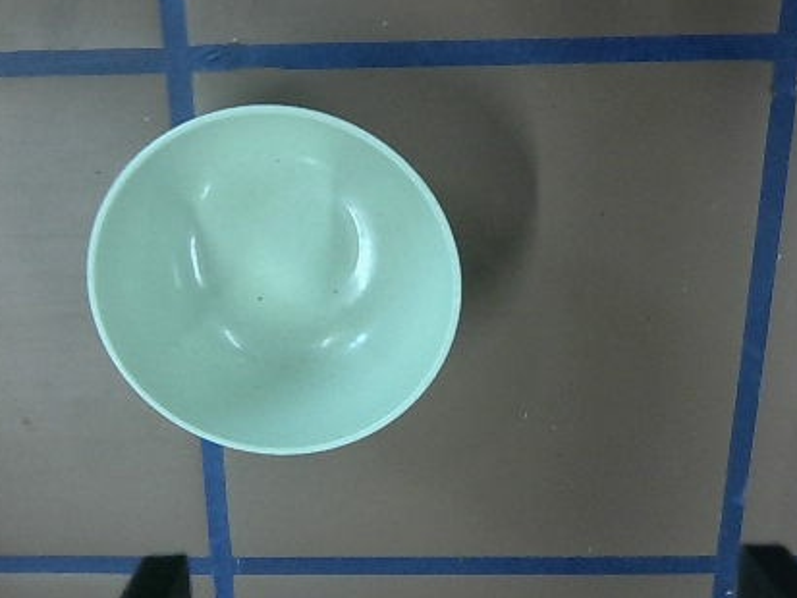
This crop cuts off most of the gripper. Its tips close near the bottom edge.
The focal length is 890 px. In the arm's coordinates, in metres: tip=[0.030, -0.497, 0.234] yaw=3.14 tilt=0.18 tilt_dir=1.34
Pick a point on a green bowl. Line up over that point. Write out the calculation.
Green bowl: pixel (274, 267)
Going straight down, the gripper lands at: (445, 288)
Gap right in the picture ≈ -0.071 m
Gap up in the picture ≈ -0.006 m, ignoring height (the point only appears above the landing spot because of the viewpoint)
Picture right, in the arm's axes = (cos(yaw), sin(yaw)) = (cos(3.14), sin(3.14)) = (-1.000, 0.002)
Picture up, in the arm's axes = (-sin(yaw), cos(yaw)) = (-0.002, -1.000)
Move = gap right × picture right + gap up × picture up = -0.071 × (-1.000, 0.002) + (-0.006) × (-0.002, -1.000) = (0.071, 0.006) m
New position = tip + move = (0.030, -0.497) + (0.071, 0.006) = (0.101, -0.491) m
Distance to move = √(0.071² + 0.006²) = 0.071 m
Lined up before the move (within 0.02 m)? 0.071 ≥ 0.02, so no
